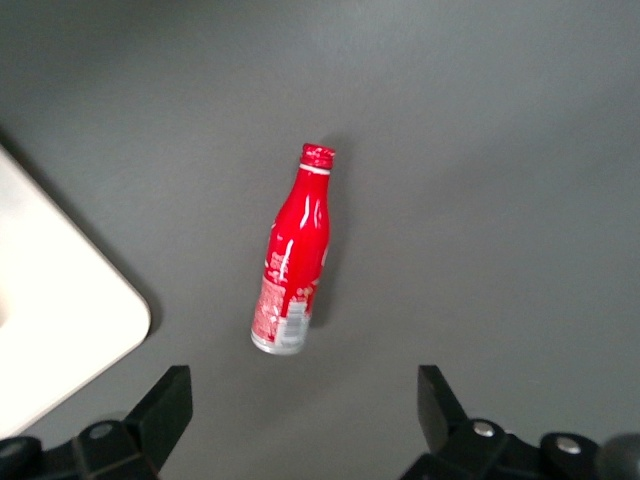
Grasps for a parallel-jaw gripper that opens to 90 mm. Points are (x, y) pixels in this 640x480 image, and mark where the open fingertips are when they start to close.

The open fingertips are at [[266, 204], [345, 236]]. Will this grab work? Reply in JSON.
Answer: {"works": true}

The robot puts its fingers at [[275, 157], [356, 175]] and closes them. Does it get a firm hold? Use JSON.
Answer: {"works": false, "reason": "off_balance"}

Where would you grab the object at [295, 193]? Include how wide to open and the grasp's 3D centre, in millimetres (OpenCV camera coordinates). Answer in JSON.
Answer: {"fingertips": [[257, 239], [337, 257]], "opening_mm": 71, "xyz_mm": [-23, 7, 337]}

